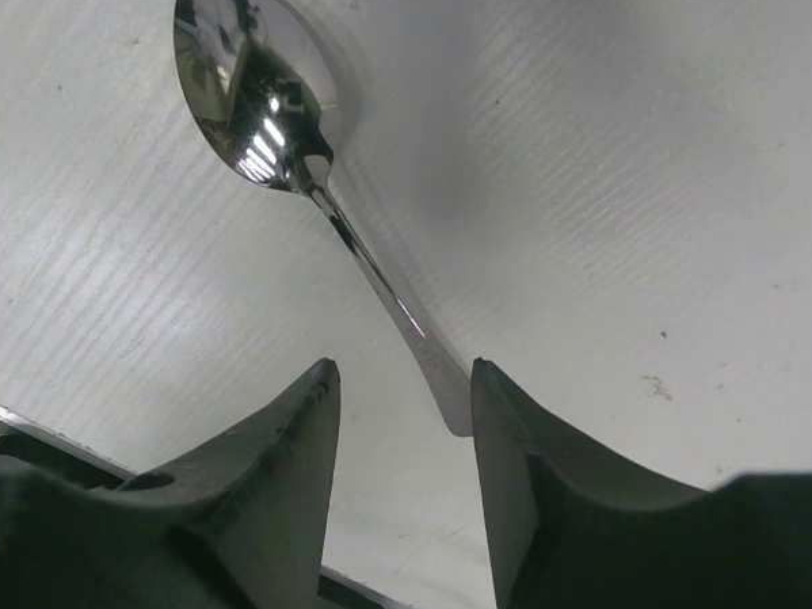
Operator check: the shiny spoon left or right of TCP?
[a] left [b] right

[a]

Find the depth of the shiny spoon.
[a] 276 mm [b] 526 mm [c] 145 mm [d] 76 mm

[c]

